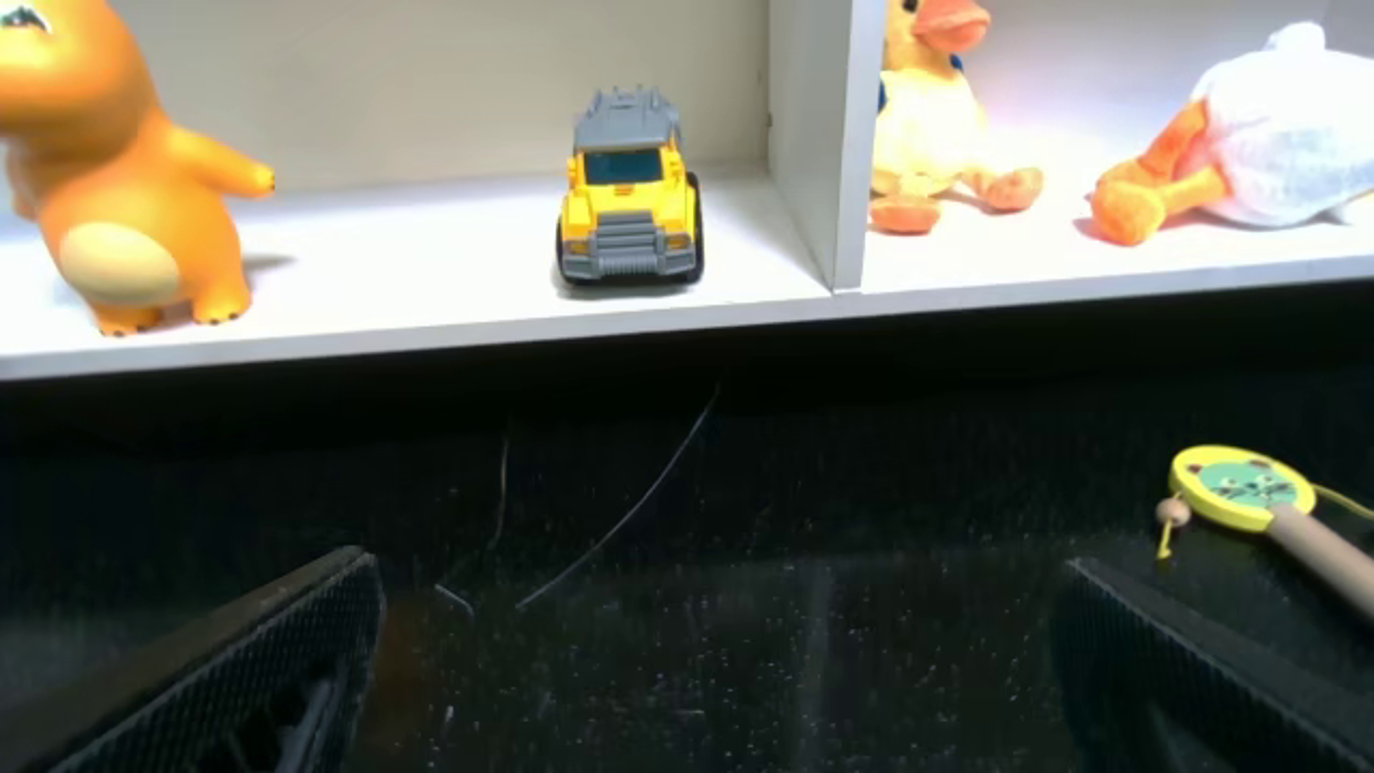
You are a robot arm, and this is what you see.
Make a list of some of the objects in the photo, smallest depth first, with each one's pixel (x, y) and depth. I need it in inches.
- orange dinosaur toy: [125, 200], 10.8 in
- yellow toy truck: [630, 211], 11.1 in
- white plush toy: [1282, 134], 11.5 in
- white shelf: [1050, 252], 12.5 in
- yellow plush duck: [930, 127], 13.3 in
- white shelf: [469, 263], 13.6 in

